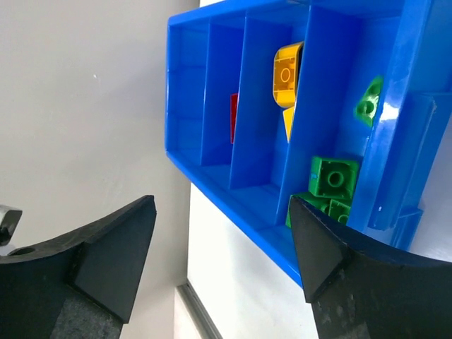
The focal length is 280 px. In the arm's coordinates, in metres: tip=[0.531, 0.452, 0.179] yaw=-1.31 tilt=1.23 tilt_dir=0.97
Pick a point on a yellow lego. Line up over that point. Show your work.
Yellow lego: at (287, 56)
Where the gripper would land: (388, 185)
Error right in the picture ≈ -0.080 m
Error up in the picture ≈ 0.118 m
Picture right, in the arm's axes = (cos(yaw), sin(yaw)) = (cos(-1.31), sin(-1.31)) = (0.258, -0.966)
Picture up, in the arm's axes = (-sin(yaw), cos(yaw)) = (0.966, 0.258)
Move = error right × picture right + error up × picture up = -0.080 × (0.258, -0.966) + 0.118 × (0.966, 0.258) = (0.093, 0.108) m
Goal = tip + move = (0.531, 0.452) + (0.093, 0.108) = (0.624, 0.560) m
Distance to move = √(0.093² + 0.108²) = 0.143 m
Lined up before the move (within 0.02 m)? 0.143 ≥ 0.02, so no
